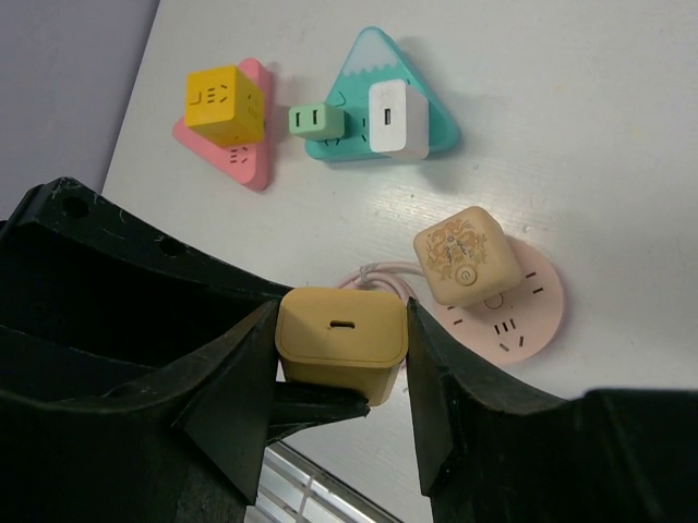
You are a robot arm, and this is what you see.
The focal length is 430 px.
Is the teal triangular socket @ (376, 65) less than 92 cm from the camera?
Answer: Yes.
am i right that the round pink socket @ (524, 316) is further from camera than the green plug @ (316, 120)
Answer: No.
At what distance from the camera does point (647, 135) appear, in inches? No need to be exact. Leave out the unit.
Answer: 13
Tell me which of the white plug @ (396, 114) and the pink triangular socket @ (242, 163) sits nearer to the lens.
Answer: white plug
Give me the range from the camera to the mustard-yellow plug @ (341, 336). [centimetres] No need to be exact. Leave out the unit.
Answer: 14
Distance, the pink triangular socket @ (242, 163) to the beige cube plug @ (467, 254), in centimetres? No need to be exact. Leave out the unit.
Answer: 29
